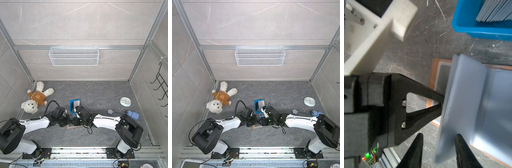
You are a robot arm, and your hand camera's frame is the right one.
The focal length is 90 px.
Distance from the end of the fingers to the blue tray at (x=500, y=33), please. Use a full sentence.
The separation between the fingertips and the blue tray at (x=500, y=33) measures 4 in.

